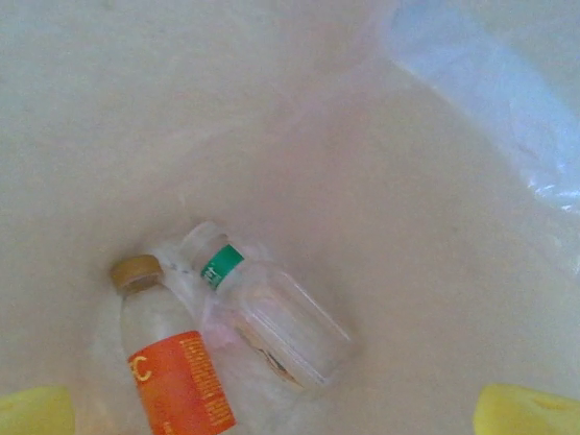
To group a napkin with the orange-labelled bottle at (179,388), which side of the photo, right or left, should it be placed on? left
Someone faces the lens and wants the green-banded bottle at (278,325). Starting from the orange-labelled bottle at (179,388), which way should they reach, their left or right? left
